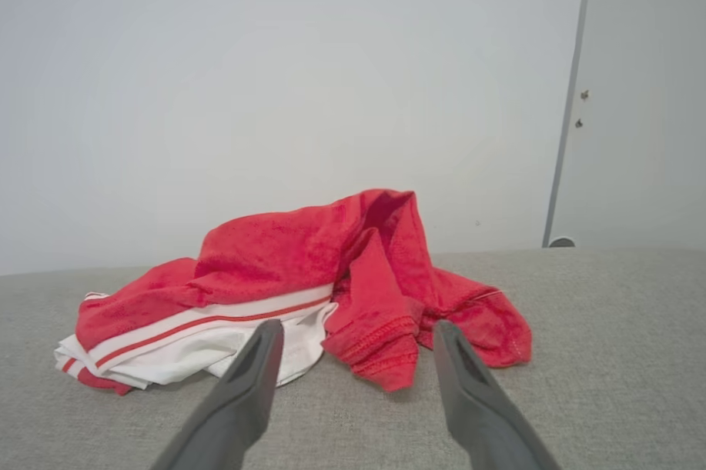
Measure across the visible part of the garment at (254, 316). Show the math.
Real size ≈ 24.1 cm
Edges: (86, 353), (454, 274)
Apparent size = √((454 - 86)² + (353 - 274)²) = 376 px
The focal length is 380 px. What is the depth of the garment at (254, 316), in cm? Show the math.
Distance = focal length × real size / apparent size = 380 × 24.1 / 376 = 24.4 cm
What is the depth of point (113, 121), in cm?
52.3
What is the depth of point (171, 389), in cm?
24.2
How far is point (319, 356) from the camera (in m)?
0.248
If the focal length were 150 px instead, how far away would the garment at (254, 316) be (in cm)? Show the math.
Distance = focal length × real size / apparent size = 150 × 24.1 / 376 = 9.6 cm
